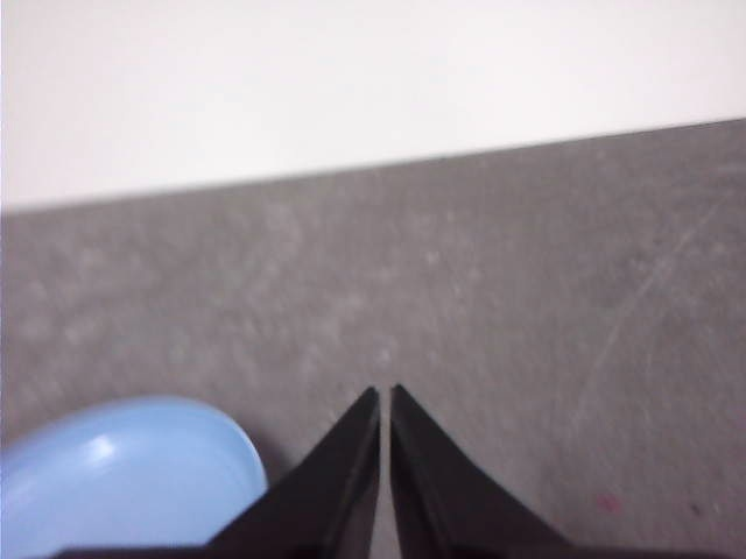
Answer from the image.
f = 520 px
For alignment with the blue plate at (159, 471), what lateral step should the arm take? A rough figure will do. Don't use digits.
Left: thirteen centimetres.
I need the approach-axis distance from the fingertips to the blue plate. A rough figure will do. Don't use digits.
Fifteen centimetres.
